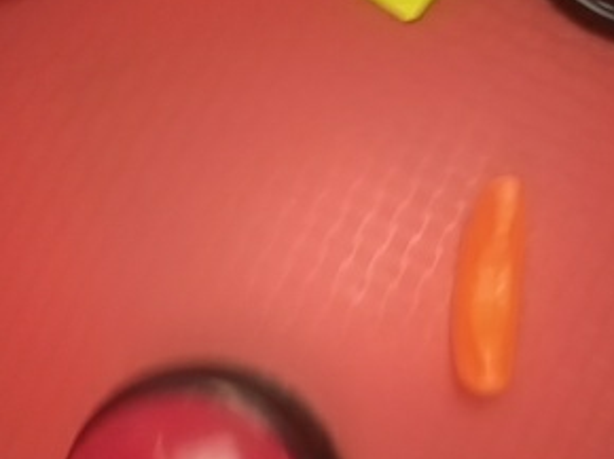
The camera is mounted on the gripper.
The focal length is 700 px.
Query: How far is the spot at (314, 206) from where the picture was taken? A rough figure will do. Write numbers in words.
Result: Twenty-two centimetres.
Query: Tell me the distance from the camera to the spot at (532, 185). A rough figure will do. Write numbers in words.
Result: Twenty-two centimetres.
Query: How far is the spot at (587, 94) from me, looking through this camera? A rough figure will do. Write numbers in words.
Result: Twenty-two centimetres.
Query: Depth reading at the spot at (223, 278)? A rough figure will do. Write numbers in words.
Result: Twenty-two centimetres.
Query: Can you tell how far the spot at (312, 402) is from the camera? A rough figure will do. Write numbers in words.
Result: Twenty-one centimetres.
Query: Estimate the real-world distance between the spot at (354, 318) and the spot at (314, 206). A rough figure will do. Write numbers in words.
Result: Four centimetres.
